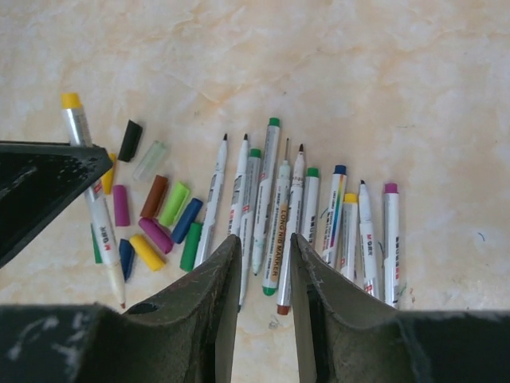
The side offset from the fingertips to the white pen at [299, 165] works out to 0.9 inches to the right.
The side offset from the fingertips to the light green cap at [179, 193] works out to 3.2 inches to the left.
The side offset from the fingertips to the purple cap at [390, 187] works out to 3.5 inches to the right.
The along-axis distance from the fingertips to the light green cap at [179, 193] works out to 4.7 inches.
The approach-axis offset between the TCP and the purple cap at [390, 187] is 3.4 inches.
The gripper's remaining advance to be level with the white pen at [299, 165] is 4.6 inches.
